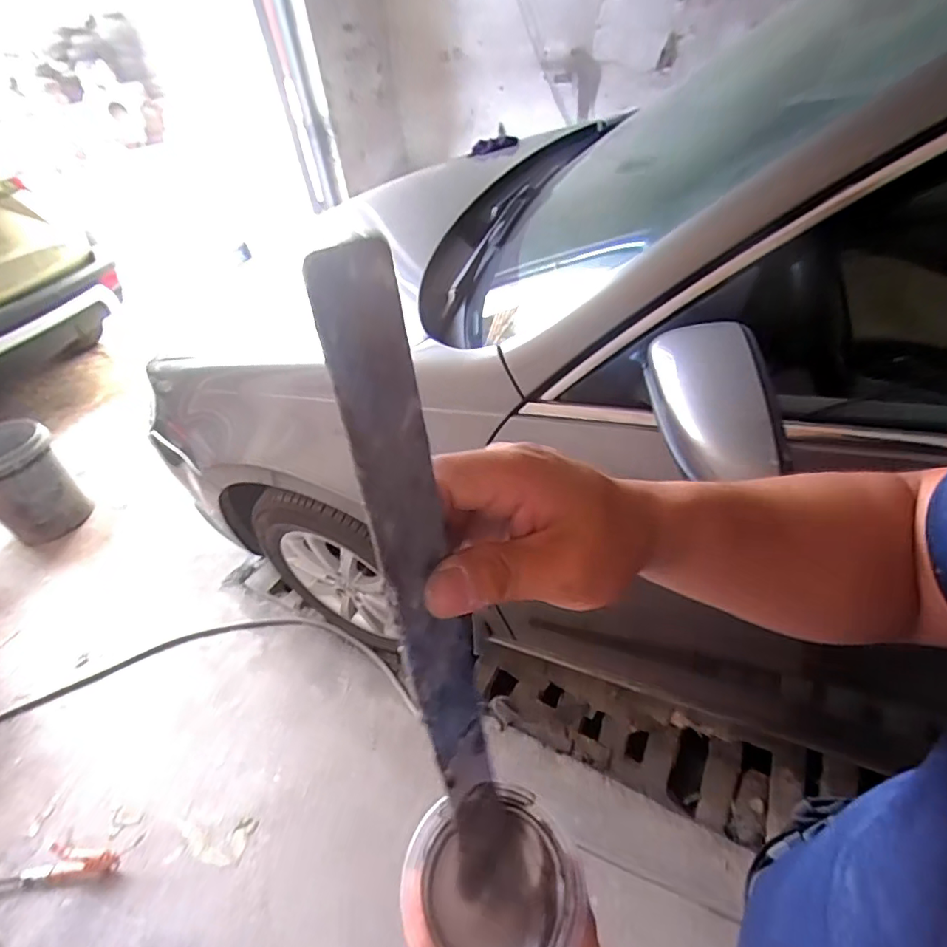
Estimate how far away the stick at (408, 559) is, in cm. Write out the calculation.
Edge pixels: (338, 243), (496, 879)
True span ≈ 26.5 cm
Span in the image = √((496 − 338)² + (879 − 243)²) = 655 px
Focal length ≈ 540 px
Distance = focal length × true span / span in the image = 540 × 26.5 / 655 = 21.8 cm
